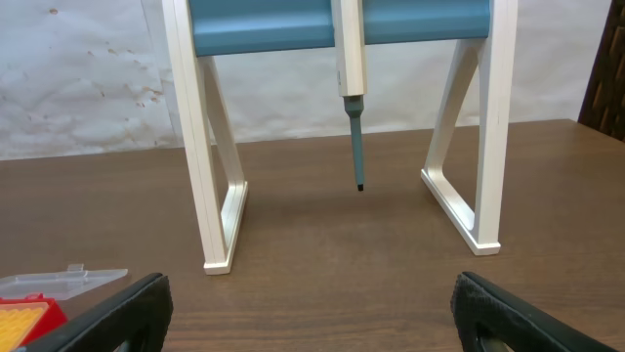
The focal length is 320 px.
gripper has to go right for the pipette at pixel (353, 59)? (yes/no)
Yes
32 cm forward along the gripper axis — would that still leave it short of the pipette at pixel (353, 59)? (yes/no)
No
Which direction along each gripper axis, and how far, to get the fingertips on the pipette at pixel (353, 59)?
Right by 3.0 cm; up by 3.7 cm; forward by 19.9 cm
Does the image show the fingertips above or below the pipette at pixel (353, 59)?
Below
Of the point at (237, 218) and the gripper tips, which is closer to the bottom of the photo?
The gripper tips
